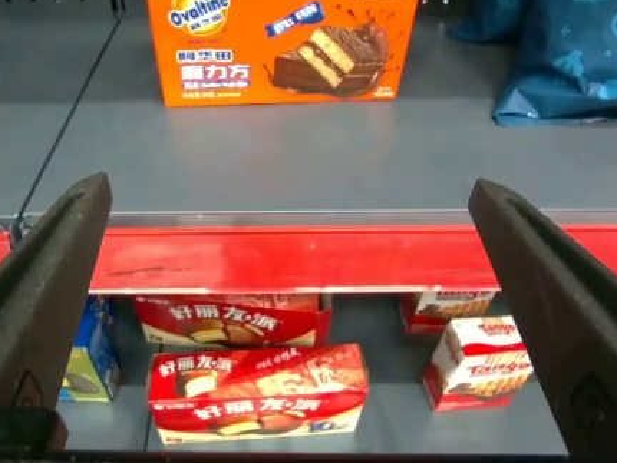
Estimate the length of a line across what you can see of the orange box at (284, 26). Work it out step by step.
True span ≈ 17.4 cm
Endpoints: (151, 26), (411, 26)
Span in pixels = 411 - 151 = 260 px
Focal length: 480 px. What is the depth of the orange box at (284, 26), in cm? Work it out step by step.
Depth = focal length · true span / span in pixels = 480 · 17.4 / 260 = 32.1 cm
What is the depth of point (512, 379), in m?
0.55
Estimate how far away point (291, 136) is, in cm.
32.7
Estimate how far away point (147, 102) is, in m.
0.36
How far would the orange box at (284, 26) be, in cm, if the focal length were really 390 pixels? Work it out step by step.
Depth = focal length · true span / span in pixels = 390 · 17.4 / 260 = 26.1 cm
